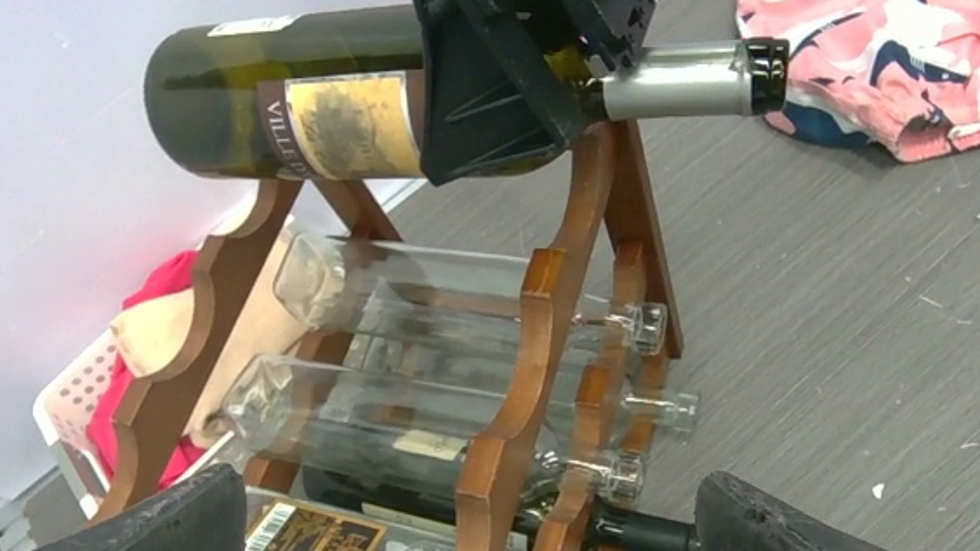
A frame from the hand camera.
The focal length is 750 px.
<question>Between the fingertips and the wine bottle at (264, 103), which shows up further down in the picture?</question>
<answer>The fingertips.</answer>
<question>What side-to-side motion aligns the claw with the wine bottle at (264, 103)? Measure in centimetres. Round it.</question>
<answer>Left by 10 cm.</answer>
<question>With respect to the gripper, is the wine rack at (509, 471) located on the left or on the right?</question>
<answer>Right.</answer>
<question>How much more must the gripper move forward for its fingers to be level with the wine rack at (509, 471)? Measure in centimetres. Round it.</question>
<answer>About 9 cm.</answer>
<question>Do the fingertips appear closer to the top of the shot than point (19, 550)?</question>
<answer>Yes.</answer>
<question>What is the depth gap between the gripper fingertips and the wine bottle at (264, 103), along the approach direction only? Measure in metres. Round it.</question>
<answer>About 0.24 m.</answer>
